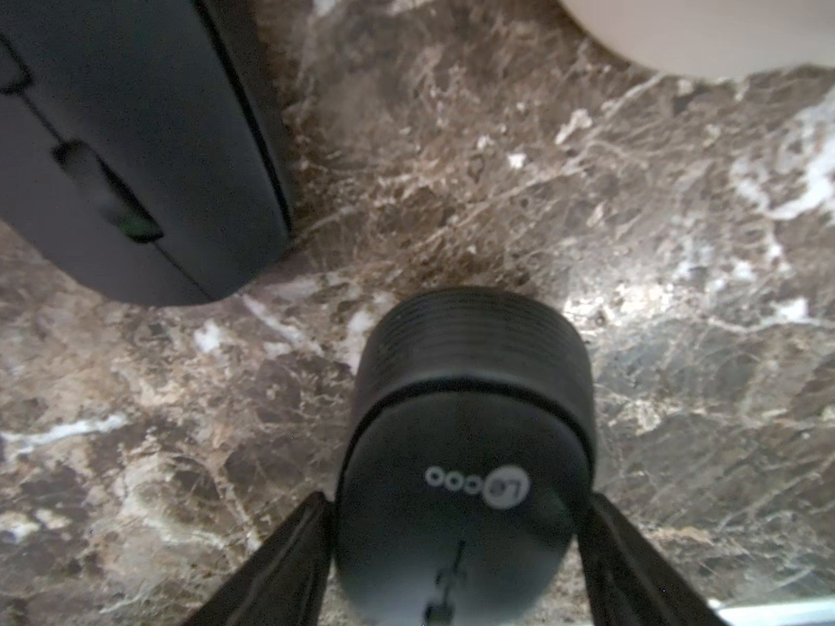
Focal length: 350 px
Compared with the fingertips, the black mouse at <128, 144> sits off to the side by 5 cm to the left.
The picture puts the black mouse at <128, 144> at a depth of 6 cm.
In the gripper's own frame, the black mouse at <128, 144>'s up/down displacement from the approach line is 9 cm up.
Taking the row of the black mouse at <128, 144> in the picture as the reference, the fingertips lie below it.
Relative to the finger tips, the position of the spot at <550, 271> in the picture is higher.
